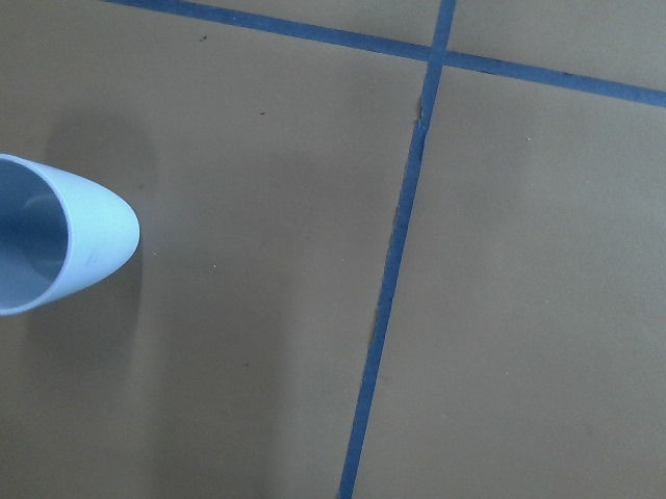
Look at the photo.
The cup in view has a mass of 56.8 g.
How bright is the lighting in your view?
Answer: Fairly dim
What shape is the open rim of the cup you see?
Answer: Round
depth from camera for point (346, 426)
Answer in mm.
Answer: 339 mm
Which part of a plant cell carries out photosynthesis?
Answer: The chloroplast
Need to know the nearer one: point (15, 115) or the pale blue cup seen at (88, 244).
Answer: The pale blue cup seen at (88, 244)
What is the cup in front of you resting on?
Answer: The cup is lying on a tiled surface.
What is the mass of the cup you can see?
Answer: The cup has a mass of 56.8 g.
